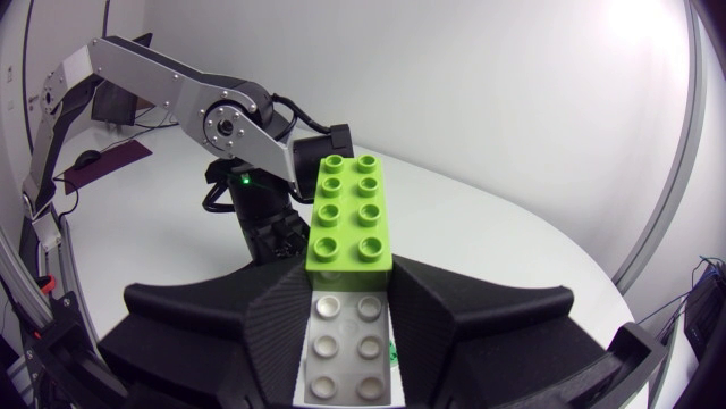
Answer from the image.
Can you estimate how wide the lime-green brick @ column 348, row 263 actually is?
3.2 cm
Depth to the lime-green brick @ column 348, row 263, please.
9.6 cm
